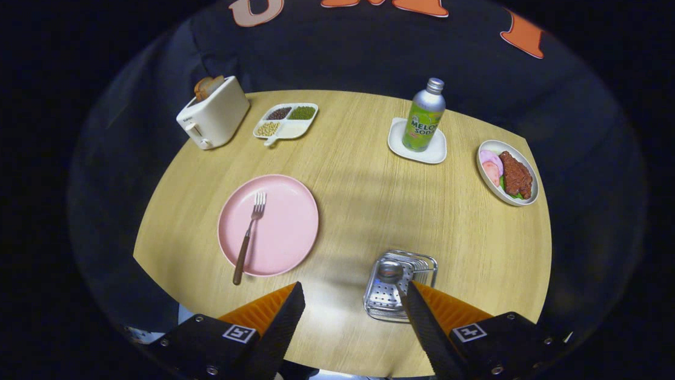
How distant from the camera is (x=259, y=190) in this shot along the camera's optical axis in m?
0.362

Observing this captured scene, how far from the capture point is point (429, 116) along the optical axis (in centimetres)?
28.8

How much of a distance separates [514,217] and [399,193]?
269mm

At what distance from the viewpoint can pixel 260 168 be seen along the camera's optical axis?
40.4 cm

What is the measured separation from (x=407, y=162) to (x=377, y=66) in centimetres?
40.0

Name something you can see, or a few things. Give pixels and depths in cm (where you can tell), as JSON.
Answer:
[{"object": "table", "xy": [351, 182], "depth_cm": 36.7}, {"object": "wire cutlery holder", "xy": [397, 282]}]

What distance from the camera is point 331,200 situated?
352 mm

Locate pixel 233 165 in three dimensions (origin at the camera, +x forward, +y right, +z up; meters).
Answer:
(0.417, -0.243, 0.071)

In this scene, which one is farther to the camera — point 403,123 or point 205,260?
point 403,123

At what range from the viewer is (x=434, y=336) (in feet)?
0.208

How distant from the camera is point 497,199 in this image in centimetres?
31.5

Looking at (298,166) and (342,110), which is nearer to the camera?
(298,166)

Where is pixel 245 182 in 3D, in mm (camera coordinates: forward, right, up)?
(388, -195, 23)

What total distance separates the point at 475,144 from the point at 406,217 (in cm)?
29.6

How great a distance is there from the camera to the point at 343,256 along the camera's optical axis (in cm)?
29.8

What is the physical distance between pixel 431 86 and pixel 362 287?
38.2cm

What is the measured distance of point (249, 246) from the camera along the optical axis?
310mm

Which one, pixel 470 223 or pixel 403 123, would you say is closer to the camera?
pixel 470 223
